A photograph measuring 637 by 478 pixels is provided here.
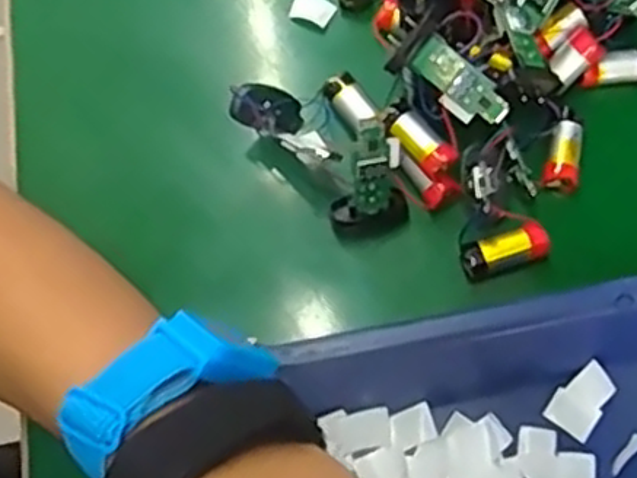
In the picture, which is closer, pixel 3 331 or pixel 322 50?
pixel 3 331

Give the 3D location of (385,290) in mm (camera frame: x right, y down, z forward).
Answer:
(29, 22, 382)

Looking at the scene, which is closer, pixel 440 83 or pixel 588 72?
pixel 440 83

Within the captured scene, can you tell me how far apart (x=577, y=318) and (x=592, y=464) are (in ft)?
0.195

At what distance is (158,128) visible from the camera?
1.317 ft

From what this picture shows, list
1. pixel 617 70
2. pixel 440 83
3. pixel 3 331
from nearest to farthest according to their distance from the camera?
1. pixel 3 331
2. pixel 440 83
3. pixel 617 70

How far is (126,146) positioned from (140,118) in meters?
0.015

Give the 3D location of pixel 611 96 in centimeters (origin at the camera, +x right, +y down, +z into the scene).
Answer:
(13.7, -6.7, 39.7)

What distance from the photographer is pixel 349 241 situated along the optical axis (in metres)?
0.385

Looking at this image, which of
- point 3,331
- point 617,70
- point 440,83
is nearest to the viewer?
point 3,331

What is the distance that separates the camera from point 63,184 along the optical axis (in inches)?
15.58

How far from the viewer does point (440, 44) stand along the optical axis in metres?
0.345

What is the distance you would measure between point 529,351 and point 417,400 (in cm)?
4.9

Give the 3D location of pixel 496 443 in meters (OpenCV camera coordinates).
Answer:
(0.071, 0.082, 0.348)

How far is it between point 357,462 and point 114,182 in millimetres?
156

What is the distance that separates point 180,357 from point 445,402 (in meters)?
0.133

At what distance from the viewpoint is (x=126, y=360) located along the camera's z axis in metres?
0.268

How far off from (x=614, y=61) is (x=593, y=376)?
0.472 ft

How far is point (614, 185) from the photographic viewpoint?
38.8 cm

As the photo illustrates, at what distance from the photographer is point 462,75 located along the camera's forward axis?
0.347 m

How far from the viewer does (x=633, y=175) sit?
15.29 inches

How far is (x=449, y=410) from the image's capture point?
0.354 metres

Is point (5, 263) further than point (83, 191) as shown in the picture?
No
